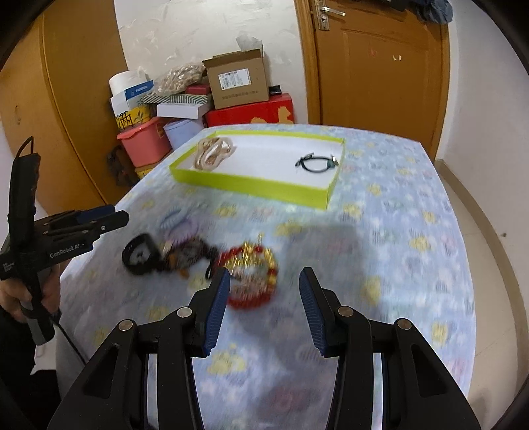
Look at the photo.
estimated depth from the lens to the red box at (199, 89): 695 millimetres
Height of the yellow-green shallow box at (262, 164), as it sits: 32 millimetres
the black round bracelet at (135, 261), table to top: 17 millimetres
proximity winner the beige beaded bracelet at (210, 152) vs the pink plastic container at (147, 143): the beige beaded bracelet
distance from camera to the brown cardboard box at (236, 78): 699 millimetres
